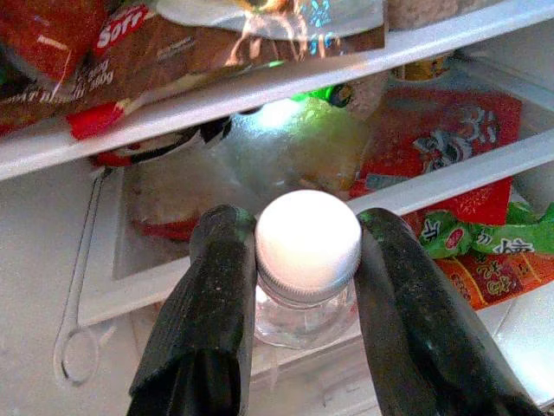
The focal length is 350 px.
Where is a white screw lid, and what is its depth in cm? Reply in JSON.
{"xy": [308, 231], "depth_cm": 8.8}
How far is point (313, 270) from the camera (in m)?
0.085
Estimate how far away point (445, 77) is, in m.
0.437
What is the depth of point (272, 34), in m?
0.177
